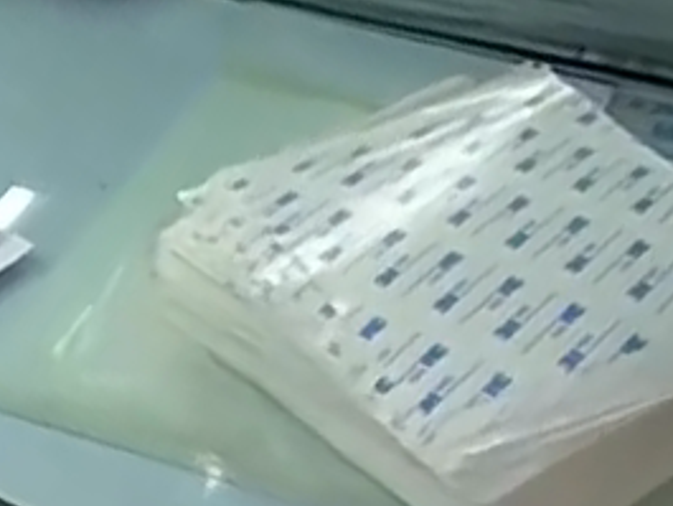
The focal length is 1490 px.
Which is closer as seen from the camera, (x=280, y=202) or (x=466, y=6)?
(x=280, y=202)

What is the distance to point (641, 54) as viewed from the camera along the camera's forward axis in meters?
0.901

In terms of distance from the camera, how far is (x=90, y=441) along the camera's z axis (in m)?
0.625

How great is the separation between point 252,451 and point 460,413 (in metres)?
0.099

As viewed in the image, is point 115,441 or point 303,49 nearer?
point 115,441

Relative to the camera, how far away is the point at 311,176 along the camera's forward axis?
0.676m

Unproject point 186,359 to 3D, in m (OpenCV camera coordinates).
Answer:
(-0.066, 0.047, 0.651)

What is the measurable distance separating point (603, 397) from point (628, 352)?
27 millimetres

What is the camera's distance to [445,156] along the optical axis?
697mm

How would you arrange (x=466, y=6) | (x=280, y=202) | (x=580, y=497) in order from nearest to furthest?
1. (x=580, y=497)
2. (x=280, y=202)
3. (x=466, y=6)

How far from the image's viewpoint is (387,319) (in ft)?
1.953

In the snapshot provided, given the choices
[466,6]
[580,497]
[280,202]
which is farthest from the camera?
[466,6]

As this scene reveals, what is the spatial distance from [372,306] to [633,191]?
14.7 centimetres

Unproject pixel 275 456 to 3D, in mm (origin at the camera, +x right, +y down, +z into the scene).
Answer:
(-25, 83, 606)

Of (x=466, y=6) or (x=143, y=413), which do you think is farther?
(x=466, y=6)

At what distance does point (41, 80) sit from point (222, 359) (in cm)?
40.8

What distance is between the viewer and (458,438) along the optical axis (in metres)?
0.550

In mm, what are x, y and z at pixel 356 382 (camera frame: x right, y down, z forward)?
(8, 50, 575)

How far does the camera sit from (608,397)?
579 mm

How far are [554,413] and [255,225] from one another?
0.517ft

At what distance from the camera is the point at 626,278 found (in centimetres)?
62.6

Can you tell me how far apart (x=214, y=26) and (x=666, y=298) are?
1.411 ft

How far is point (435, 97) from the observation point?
0.742 metres
